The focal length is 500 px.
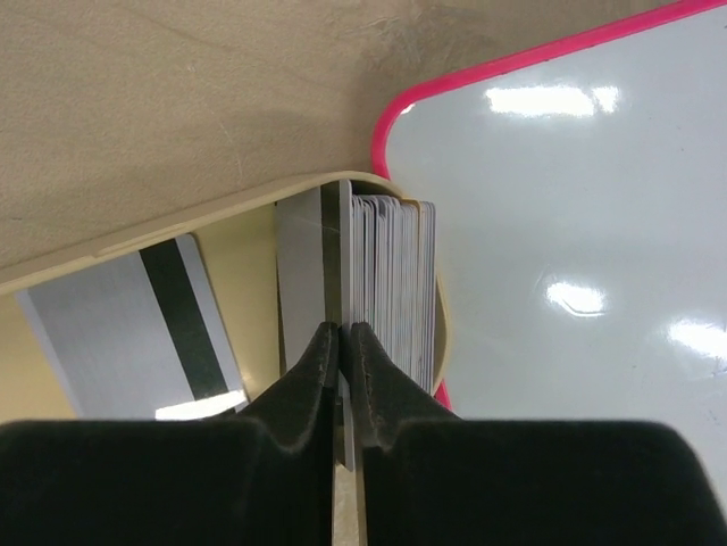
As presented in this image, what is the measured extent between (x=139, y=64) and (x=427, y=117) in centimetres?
10.4

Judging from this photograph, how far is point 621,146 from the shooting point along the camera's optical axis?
0.614ft

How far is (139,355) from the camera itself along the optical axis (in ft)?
0.561

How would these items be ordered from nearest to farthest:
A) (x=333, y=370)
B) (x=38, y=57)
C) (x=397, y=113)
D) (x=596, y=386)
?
(x=333, y=370) → (x=38, y=57) → (x=397, y=113) → (x=596, y=386)

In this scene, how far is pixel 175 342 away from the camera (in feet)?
0.580

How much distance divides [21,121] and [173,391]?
0.102 m

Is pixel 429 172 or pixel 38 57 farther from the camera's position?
pixel 429 172

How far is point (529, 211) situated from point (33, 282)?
177 mm

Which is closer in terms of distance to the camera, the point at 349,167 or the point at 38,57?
the point at 38,57

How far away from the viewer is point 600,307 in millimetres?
206

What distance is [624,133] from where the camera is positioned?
0.186 metres

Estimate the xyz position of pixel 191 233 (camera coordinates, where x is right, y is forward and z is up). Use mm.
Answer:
(-61, 174, 14)

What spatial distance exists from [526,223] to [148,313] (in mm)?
148

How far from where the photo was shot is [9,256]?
150mm

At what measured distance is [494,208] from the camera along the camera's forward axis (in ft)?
0.657

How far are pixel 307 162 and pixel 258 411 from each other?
0.446 feet

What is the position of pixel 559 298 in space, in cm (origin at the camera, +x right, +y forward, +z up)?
(8.1, 20.7, -1.1)

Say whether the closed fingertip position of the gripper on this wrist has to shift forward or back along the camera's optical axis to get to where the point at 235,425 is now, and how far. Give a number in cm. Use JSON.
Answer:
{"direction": "back", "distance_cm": 11.6}

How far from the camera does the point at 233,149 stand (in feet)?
0.600

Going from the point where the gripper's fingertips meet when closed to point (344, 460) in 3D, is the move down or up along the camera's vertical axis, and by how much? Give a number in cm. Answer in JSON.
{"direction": "down", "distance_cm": 2.7}

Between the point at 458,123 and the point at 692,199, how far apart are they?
0.093 meters

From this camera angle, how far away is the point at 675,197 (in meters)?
0.189

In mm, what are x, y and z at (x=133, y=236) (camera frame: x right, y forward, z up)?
(-77, 162, 12)

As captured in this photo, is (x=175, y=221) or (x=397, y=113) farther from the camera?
(x=397, y=113)

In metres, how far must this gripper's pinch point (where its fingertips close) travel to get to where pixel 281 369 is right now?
0.063

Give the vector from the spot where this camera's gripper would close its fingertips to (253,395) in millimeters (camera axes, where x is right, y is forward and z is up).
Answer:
(-38, 47, -31)

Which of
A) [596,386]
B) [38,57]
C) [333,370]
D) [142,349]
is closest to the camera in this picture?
[333,370]
